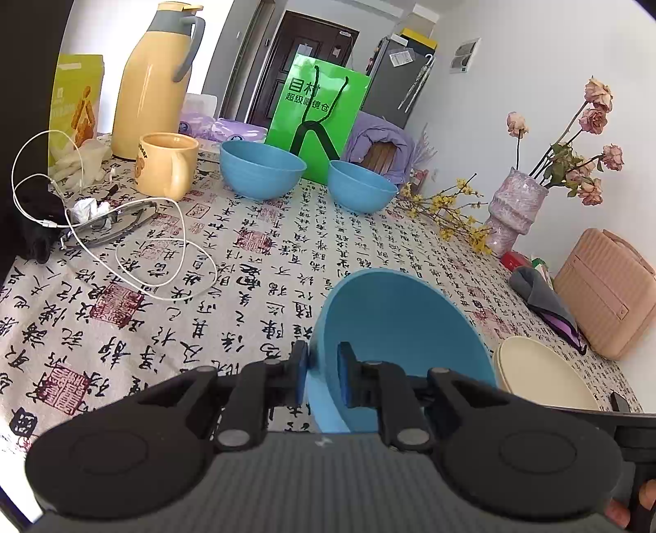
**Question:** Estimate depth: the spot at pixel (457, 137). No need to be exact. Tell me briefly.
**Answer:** It's roughly 1.77m from the lens.

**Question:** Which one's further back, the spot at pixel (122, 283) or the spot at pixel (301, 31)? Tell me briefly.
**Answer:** The spot at pixel (301, 31) is farther.

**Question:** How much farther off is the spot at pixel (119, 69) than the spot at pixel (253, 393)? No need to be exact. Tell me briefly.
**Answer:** The spot at pixel (119, 69) is farther by 1.86m.

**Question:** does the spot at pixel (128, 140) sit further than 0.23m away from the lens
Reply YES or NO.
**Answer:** YES.

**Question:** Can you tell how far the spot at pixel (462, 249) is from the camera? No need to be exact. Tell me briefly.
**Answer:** Maybe 0.66m.

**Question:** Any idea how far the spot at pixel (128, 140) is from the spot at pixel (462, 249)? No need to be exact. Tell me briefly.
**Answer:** Looks like 0.73m.

